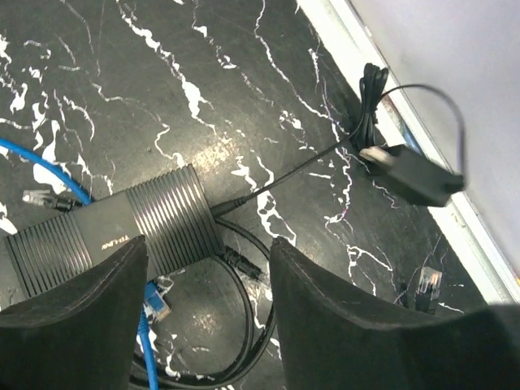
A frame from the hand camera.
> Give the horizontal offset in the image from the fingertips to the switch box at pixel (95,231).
0.079 m to the left.
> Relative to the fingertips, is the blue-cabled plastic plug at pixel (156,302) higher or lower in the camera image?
Lower.
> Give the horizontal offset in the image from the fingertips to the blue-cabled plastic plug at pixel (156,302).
0.041 m to the left.
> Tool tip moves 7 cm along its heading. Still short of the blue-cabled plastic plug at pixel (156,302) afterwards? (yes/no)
No.
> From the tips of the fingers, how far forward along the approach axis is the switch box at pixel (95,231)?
0.060 m.
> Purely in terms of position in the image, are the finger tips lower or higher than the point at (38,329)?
Higher.
